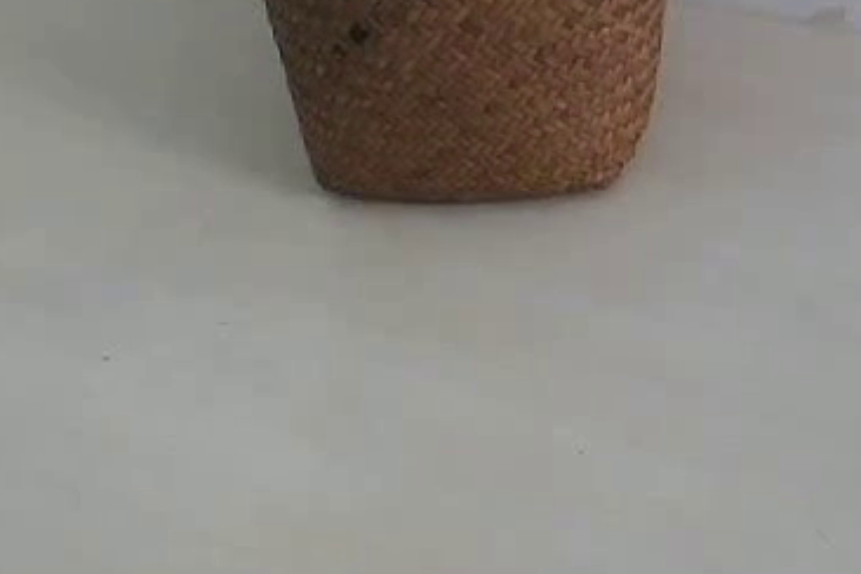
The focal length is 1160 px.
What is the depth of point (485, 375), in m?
0.520
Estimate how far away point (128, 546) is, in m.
0.471
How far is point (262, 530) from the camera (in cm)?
47.1
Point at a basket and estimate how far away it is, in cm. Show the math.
Pixel: (455, 48)
Edge pixels: (283, 65), (659, 65)
Size in pixels = 659 - 283 = 376 px
Real size: about 18.5 cm
Distance from the camera = focal length * real size / size in pixels = 1160 * 18.5 / 376 = 57.1 cm
